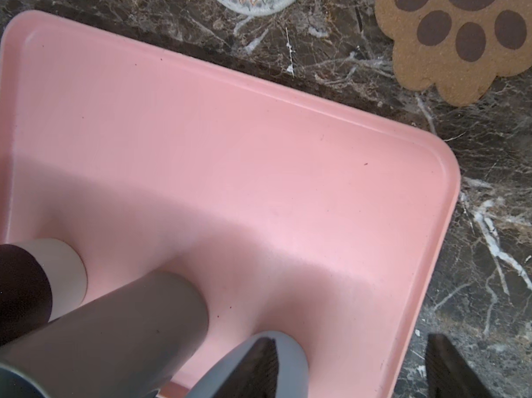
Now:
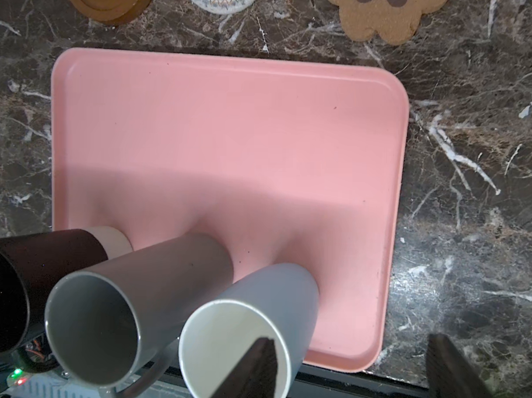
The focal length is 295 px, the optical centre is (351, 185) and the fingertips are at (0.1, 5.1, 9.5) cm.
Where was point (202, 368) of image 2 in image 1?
out of view
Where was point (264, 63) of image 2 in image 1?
[286, 91]
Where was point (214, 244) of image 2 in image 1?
[191, 292]
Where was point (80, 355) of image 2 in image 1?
out of view
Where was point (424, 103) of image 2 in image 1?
[475, 183]
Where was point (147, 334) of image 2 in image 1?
out of view
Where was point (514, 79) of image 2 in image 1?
out of view
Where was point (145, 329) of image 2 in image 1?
out of view
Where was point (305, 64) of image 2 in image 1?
[337, 106]
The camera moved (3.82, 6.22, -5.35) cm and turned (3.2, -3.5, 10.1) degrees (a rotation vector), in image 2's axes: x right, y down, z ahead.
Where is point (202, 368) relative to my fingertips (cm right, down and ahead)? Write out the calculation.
In image 1: out of view, so can't triangulate
Depth by eye ≈ 21.5 cm
Right of the camera ≈ -10.9 cm
Down from the camera ≈ 12.5 cm
From the fingertips = (right, down, depth) - fingertips = (-10.9, 12.5, 21.5) - (0.1, 5.1, 9.5) = (-11.0, 7.4, 12.0) cm
Would closing now pinch that exact spot? no
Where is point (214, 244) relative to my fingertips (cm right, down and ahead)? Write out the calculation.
In image 1: (191, 292)
Lens distortion: small
Corrected for the turn = (191, 292) rotated by (-3.2, 3.5, -10.1) degrees = (232, 333)
Parallax in y = 333 - 244 = 89 px
Pixels from centre = 333 - 185 = 148 px
Depth = (focal length × move down - pixels from centre × move ahead) / parallax = (295 × 6.22 - 148 × (-5.35)) / 89 = (1834.9 - (-791.8)) / 89 = 2626.7 / 89 = 29.5 cm
Right of the camera ≈ -13.6 cm
Down from the camera ≈ 5.5 cm
From the fingertips = (right, down, depth) - fingertips = (-13.6, 5.5, 29.5) - (0.1, 5.1, 9.5) = (-13.7, 0.4, 20.0) cm
Would closing now pinch that exact spot? no
